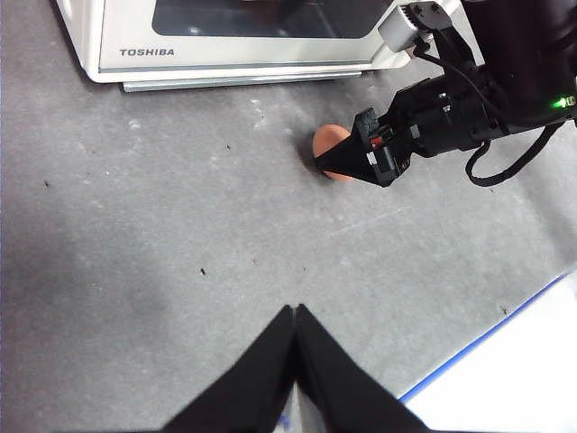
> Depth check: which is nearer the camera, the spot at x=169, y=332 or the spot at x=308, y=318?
the spot at x=308, y=318
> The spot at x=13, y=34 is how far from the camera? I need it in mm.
333mm
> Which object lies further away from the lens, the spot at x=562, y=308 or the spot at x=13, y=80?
the spot at x=562, y=308
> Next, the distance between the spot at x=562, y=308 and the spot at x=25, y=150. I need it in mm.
564mm
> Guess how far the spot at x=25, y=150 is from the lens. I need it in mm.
296mm
